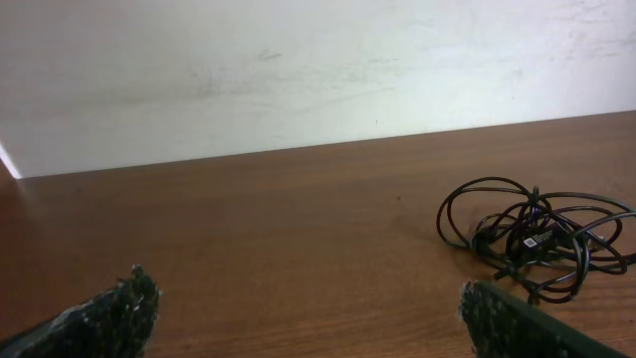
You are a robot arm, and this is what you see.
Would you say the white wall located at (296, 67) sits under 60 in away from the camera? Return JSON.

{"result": true}

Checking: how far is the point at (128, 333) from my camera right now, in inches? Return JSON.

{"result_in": 3.2}

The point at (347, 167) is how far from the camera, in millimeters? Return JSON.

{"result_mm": 543}

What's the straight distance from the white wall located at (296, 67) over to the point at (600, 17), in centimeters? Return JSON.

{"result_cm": 53.4}

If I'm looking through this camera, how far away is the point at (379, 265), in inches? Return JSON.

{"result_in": 13.4}

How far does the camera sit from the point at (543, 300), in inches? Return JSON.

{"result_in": 11.3}

